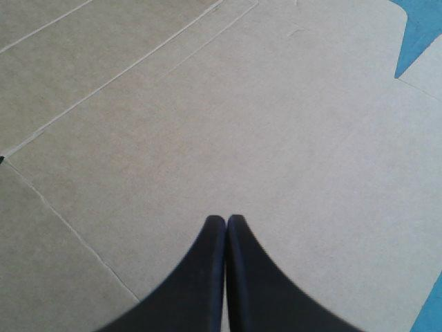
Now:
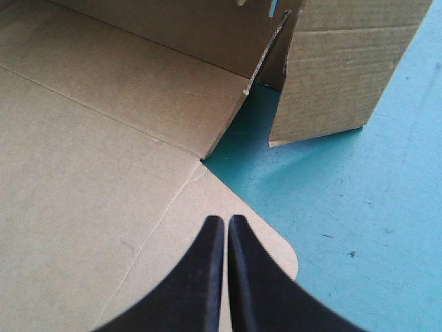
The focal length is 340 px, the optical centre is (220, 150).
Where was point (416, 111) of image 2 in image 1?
out of view
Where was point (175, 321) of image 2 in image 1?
on the gripper
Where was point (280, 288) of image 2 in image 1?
on the gripper
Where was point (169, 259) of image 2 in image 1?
hidden
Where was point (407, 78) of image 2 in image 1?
out of view
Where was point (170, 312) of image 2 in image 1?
on the gripper
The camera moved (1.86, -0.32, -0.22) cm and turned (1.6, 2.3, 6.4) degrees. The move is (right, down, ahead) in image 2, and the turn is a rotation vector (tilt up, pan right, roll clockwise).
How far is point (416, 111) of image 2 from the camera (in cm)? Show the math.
In image 1: out of view, so can't triangulate
Depth ≈ 30.2 cm
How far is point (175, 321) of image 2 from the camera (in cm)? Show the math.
In image 1: it moves with the camera, so can't triangulate
Depth ≈ 6.2 cm
